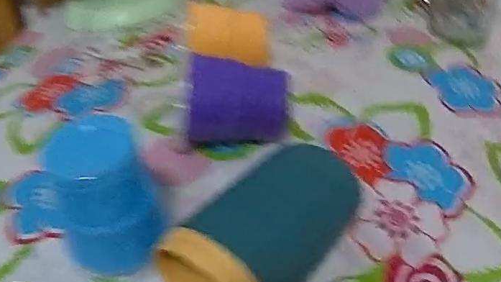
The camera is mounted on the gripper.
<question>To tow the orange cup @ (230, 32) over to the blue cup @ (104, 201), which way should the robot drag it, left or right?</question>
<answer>left</answer>
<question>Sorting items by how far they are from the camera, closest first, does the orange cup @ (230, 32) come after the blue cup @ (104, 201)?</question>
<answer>yes</answer>
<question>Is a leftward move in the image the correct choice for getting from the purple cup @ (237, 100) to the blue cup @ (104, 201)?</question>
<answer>yes</answer>
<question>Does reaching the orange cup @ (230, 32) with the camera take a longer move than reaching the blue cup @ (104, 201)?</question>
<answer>yes</answer>
